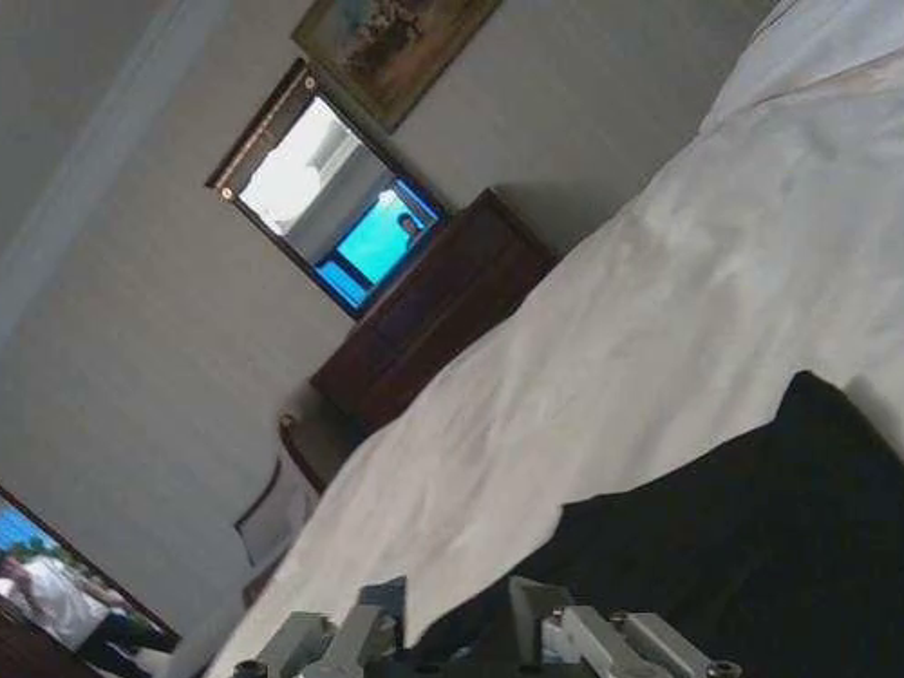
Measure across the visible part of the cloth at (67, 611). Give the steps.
True span ≈ 56.8 cm
Opposite edges: (27, 571), (90, 634)
Apparent span = √((90 - 27)² + (634 - 571)²) = 89 px
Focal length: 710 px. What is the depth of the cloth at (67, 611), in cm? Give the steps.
Distance = focal length · true span / apparent span = 710 · 56.8 / 89 = 453.1 cm
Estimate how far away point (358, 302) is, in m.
3.527
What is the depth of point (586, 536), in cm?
42.5
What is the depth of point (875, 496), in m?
0.272
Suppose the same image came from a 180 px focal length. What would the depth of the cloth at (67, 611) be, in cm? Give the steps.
Distance = focal length · true span / apparent span = 180 · 56.8 / 89 = 114.9 cm
